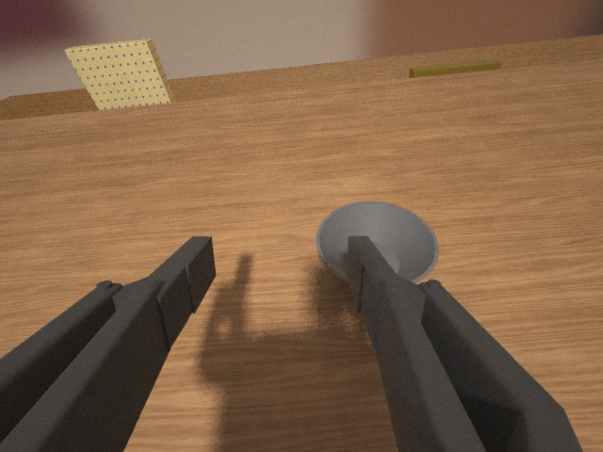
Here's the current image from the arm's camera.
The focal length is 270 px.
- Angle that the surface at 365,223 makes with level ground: 53 degrees
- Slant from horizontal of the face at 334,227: 55 degrees
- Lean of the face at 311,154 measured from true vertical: 90 degrees
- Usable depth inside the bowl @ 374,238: 27 millimetres
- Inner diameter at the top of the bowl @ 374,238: 81 millimetres
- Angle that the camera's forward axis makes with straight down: 46 degrees
